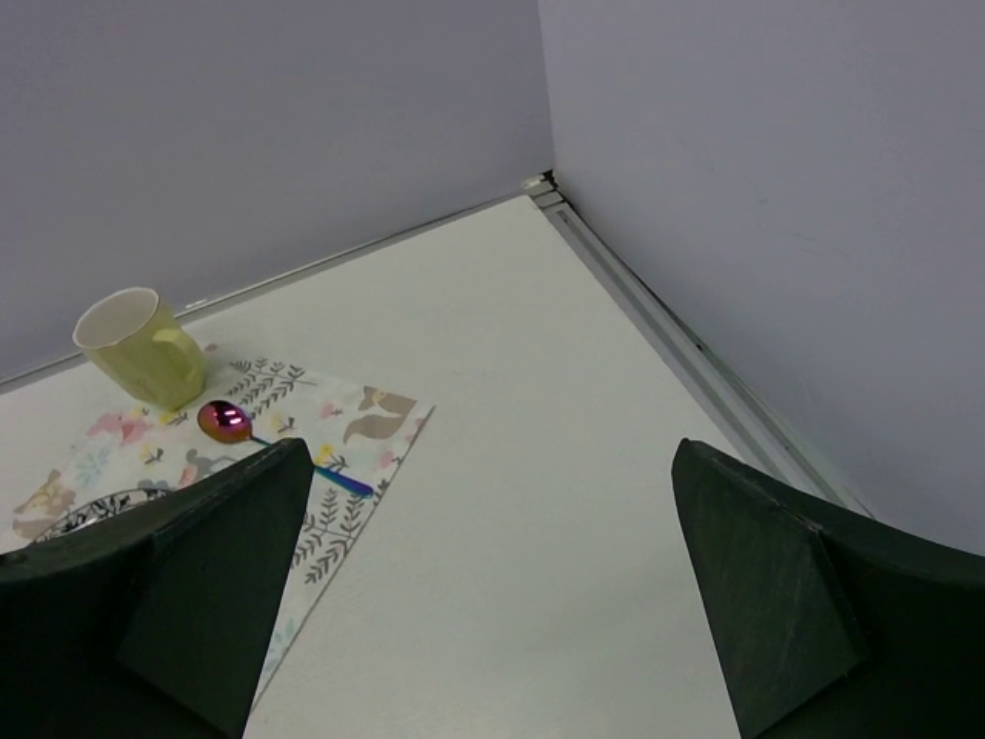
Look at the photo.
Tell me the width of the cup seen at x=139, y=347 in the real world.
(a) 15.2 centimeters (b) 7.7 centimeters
(b)
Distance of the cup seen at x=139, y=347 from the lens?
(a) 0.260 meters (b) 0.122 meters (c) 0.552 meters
(c)
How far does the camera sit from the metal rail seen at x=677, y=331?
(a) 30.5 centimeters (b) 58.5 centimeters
(b)
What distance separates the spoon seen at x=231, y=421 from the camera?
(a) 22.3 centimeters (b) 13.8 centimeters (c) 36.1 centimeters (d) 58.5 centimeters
(d)
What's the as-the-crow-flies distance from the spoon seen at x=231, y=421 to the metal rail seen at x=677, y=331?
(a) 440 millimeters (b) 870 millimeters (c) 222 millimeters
(a)
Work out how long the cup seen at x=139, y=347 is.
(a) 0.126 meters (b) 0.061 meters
(a)
